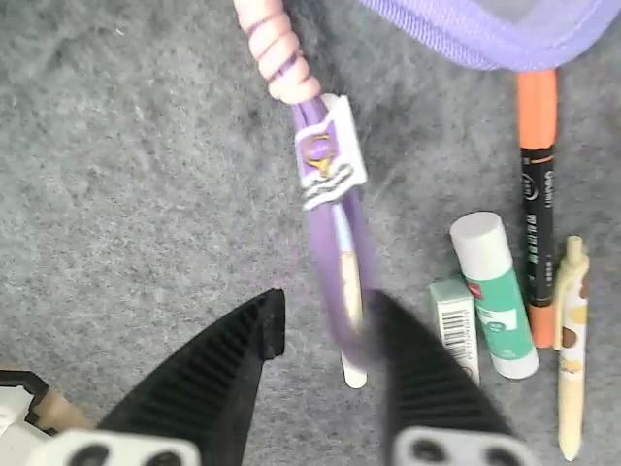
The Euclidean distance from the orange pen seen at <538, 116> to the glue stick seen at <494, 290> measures 7.1 cm.
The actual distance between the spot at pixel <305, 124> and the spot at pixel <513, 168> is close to 9.0 cm.
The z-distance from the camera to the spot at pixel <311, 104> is 14.9 cm.
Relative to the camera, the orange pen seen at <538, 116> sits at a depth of 15.8 cm.
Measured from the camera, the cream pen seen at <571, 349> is 20.8 cm away.
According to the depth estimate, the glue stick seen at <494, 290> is 18.3 cm from the camera.
